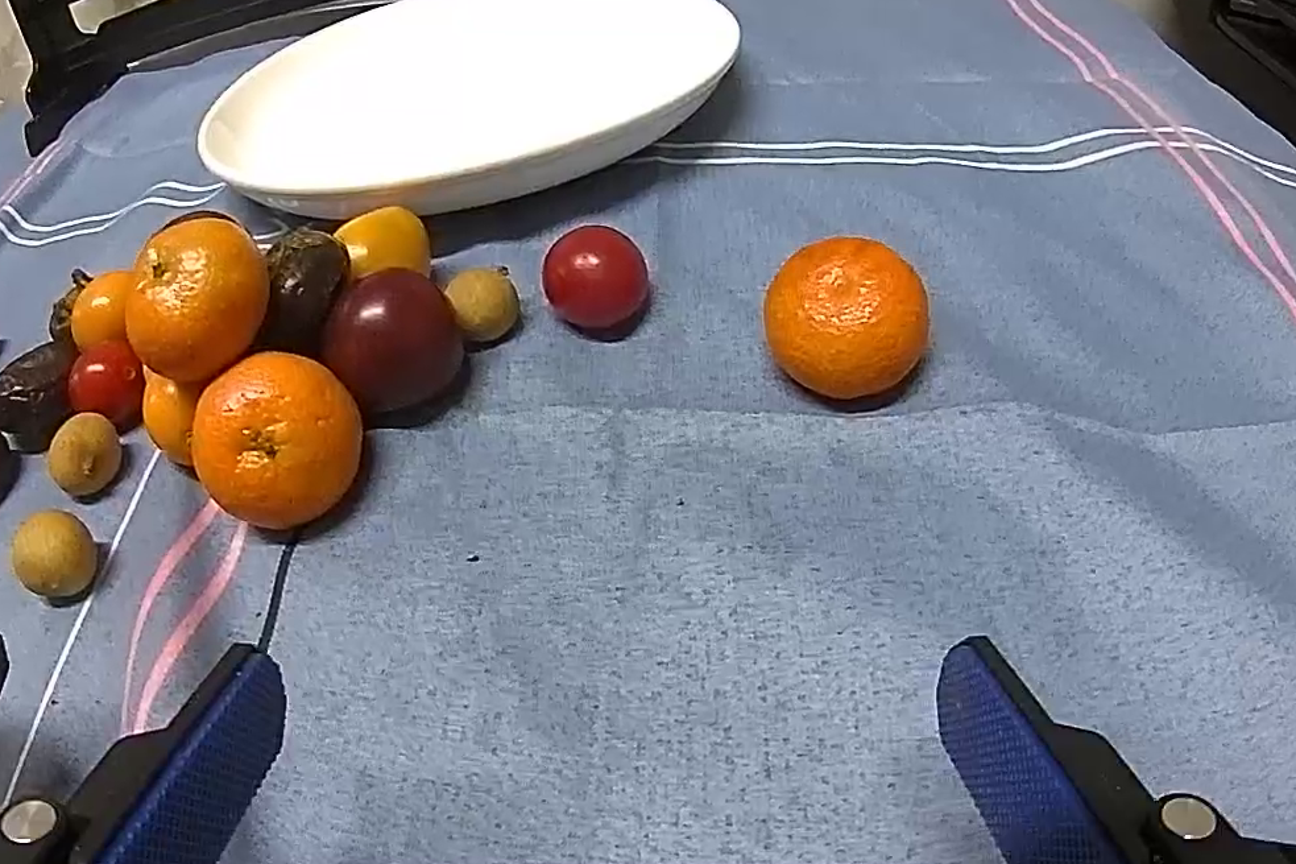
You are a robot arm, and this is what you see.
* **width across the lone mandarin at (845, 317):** 1.7 inches
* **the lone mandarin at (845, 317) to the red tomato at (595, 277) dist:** 2.9 inches
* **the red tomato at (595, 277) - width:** 1.3 inches
